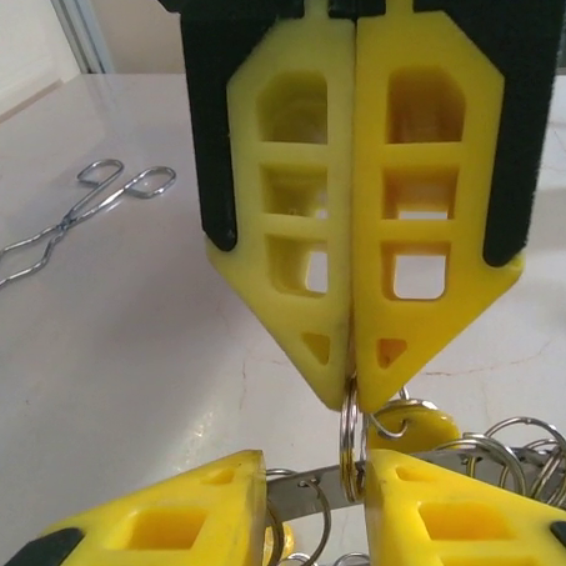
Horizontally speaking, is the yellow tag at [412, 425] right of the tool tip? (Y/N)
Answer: Y
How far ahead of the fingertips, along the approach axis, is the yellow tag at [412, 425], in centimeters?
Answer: ~1.6 centimetres
